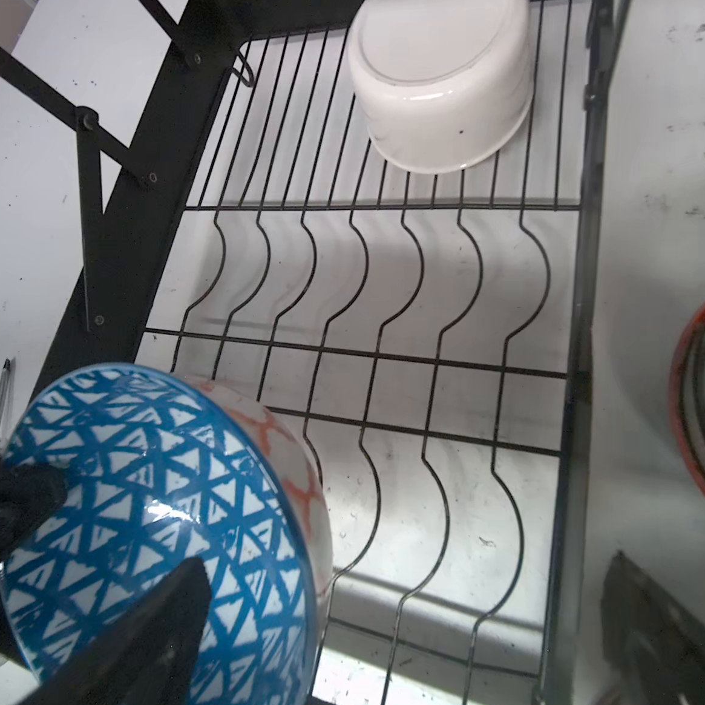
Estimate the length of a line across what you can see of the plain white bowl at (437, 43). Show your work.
True size: about 9.9 cm
Edge pixels: (353, 80), (532, 80)
Size in the image = 532 - 353 = 179 px
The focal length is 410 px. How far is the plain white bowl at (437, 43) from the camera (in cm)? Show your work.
Depth = focal length * true size / size in the image = 410 * 9.9 / 179 = 22.7 cm
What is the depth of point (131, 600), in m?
0.148
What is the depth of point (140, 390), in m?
0.125
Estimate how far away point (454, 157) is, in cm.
24.0
